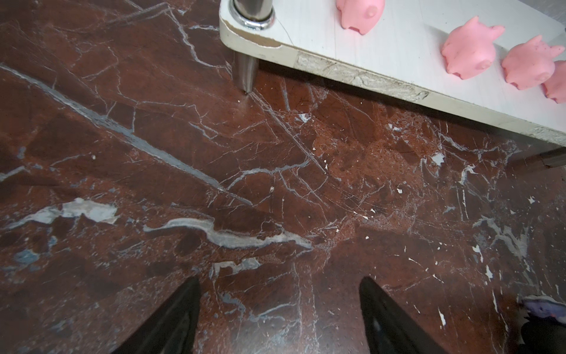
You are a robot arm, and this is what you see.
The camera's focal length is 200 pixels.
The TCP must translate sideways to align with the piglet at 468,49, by 15.5cm right.
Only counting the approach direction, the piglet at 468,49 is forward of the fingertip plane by 12.4cm.
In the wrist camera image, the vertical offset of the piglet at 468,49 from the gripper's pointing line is 10.1cm up.
